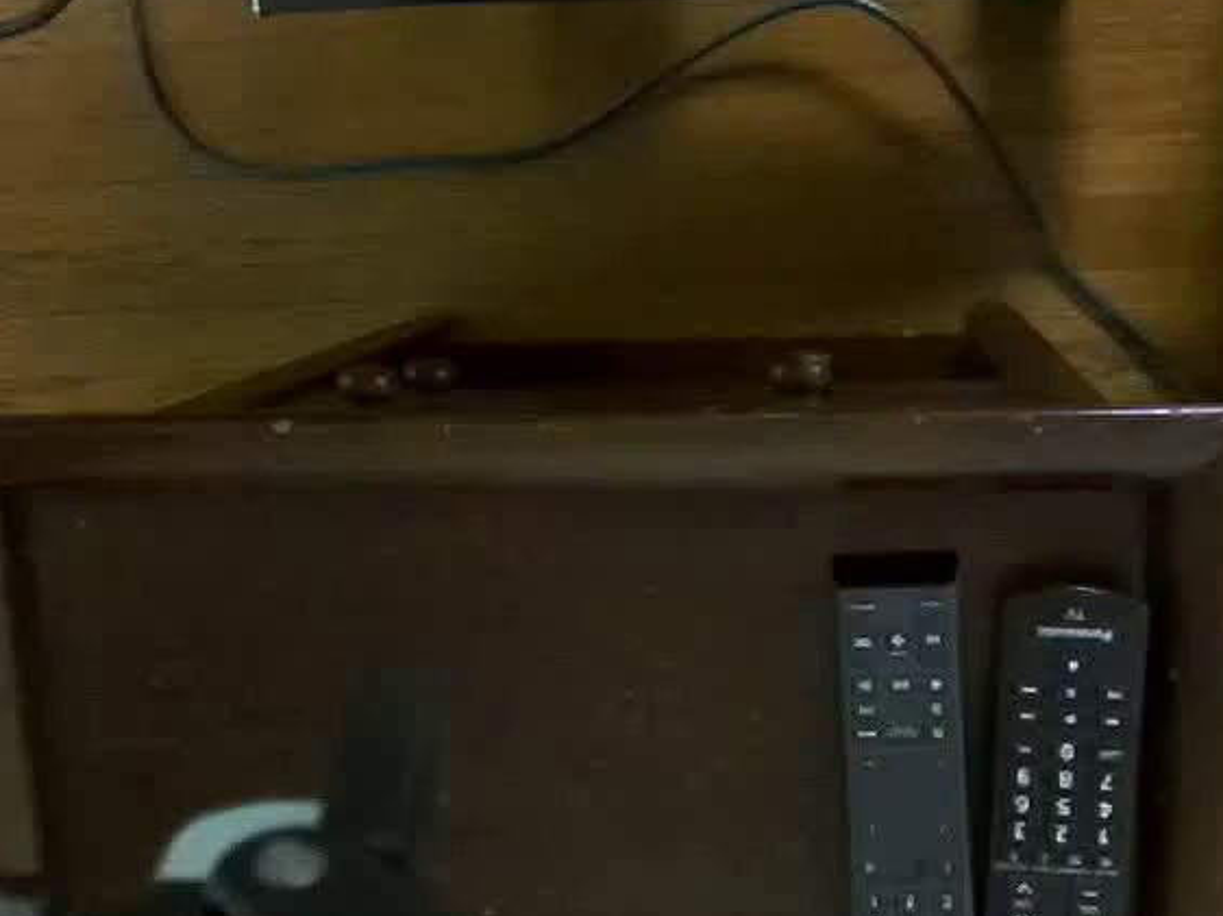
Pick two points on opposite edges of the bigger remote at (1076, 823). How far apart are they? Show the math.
True size ~ 4.9 cm
Edges: (993, 820), (1137, 826)
Size in pixels = sqrt((1137 - 993)**2 + (826 - 820)**2) = 144 px
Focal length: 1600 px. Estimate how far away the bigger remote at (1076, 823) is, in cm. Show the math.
Distance from the camera = focal length * true size / size in pixels = 1600 * 4.9 / 144 = 54.4 cm
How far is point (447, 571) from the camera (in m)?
0.622
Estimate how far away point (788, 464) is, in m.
0.566
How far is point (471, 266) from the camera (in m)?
1.243
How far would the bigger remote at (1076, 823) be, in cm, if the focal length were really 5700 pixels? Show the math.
Distance from the camera = focal length * true size / size in pixels = 5700 * 4.9 / 144 = 194.0 cm
